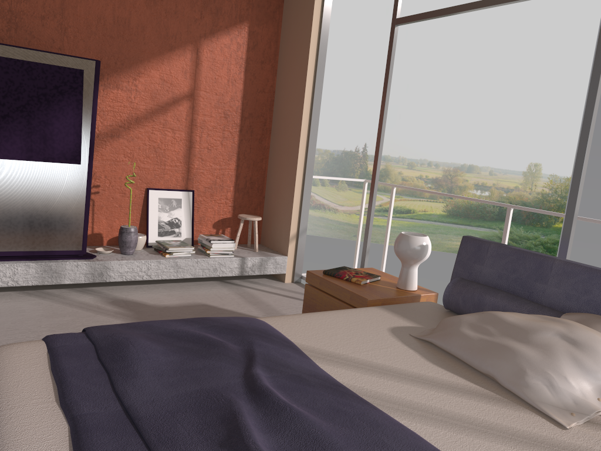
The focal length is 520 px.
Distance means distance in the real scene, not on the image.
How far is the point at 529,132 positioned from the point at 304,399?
21549mm

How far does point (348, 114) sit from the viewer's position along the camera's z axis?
21446mm

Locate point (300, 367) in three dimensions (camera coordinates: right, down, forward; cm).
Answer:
(0, 50, 183)

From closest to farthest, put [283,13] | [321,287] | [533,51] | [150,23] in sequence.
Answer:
[321,287]
[150,23]
[283,13]
[533,51]

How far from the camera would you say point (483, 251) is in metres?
2.82

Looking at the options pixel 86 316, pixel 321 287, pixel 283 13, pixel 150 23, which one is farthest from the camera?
pixel 283 13

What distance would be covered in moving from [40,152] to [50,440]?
3164 millimetres

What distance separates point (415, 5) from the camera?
2055 cm

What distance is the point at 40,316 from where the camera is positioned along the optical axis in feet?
11.9

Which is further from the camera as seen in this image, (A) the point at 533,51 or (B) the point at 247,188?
(A) the point at 533,51

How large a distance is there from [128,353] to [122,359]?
35mm

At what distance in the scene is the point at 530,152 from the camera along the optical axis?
2076 centimetres

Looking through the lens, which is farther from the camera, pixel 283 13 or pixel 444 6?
pixel 444 6

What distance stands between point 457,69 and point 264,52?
17370mm

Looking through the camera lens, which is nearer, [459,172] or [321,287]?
[321,287]

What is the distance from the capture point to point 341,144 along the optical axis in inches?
852

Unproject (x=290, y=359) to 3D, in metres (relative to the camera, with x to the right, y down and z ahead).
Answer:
(-0.04, 0.49, 1.89)

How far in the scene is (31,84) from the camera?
3.86 meters

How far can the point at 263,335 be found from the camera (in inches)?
81.6

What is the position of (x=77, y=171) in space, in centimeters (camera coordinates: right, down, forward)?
(-176, -42, 411)

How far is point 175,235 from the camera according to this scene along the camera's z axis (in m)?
5.01

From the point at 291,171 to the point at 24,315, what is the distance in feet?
8.62

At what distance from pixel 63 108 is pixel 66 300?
4.83 feet
